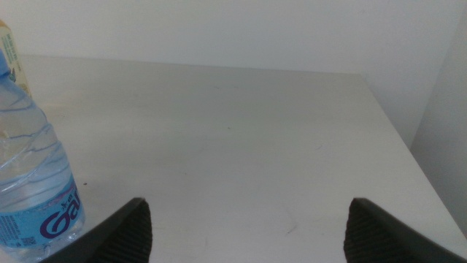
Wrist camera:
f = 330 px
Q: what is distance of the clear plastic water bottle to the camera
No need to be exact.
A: 23 cm
